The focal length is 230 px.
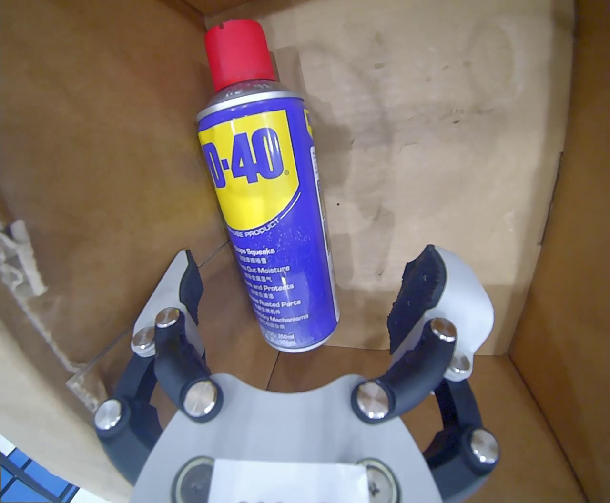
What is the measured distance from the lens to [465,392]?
0.072m

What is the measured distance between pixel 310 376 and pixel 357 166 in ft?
0.634

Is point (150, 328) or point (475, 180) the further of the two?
point (475, 180)

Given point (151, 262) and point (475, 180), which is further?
point (475, 180)

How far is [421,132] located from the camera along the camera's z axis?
142 millimetres

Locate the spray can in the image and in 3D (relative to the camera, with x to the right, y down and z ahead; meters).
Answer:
[268, 201], at (-0.015, -0.021, 0.120)

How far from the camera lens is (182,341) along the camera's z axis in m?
0.075

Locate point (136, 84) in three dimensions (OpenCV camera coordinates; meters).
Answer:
(-0.071, -0.070, 0.096)

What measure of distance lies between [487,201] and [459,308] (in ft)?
0.395

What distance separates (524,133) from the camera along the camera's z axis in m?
0.128

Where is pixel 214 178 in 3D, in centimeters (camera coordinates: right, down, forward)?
(-4.7, -3.6, 12.9)

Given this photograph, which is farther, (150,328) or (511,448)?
(511,448)

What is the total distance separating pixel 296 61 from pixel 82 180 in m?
0.137

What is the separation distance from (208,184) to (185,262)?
0.059m

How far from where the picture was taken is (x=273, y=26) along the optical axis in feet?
0.444

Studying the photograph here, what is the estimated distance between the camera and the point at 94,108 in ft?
0.266

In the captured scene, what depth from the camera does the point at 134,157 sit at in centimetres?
9.7

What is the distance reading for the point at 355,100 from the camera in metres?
0.143
